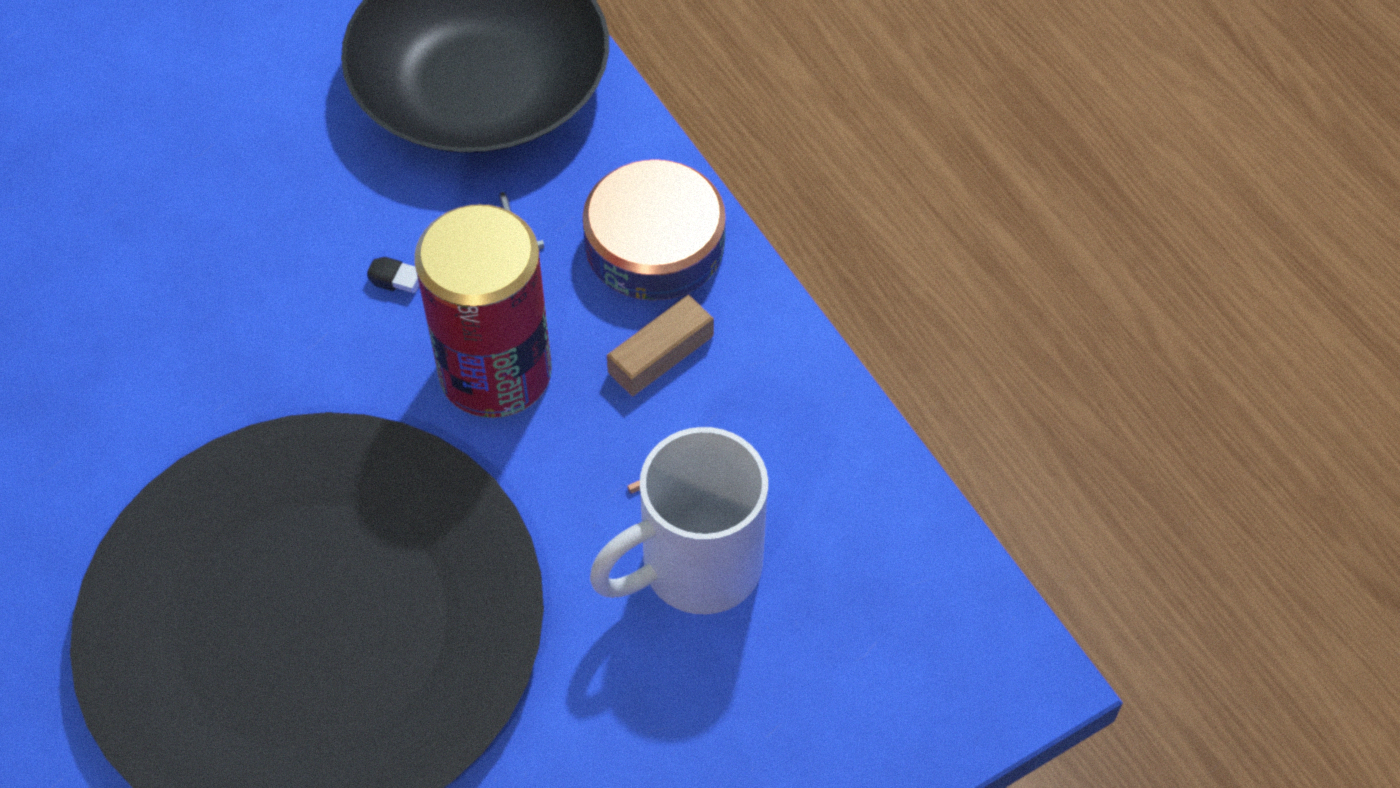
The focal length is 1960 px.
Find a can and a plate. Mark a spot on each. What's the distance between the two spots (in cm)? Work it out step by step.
Can: pixel (654, 229), depth ≈ 115.5 cm
Plate: pixel (308, 612), depth ≈ 105.8 cm
Gap across the image ≈ 28.3 cm
Depth gap = 115.5 - 105.8 = 9.7 cm
Straight-line distance = √(gap across the image² + depth gap²) = √(28.3² + 9.7²) = 29.9 cm
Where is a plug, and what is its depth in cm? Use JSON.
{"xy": [392, 274], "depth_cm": 116.4}
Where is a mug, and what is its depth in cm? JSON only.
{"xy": [698, 501], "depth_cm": 108.4}
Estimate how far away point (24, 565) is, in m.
1.077
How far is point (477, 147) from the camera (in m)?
1.187
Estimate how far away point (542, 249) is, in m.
1.190
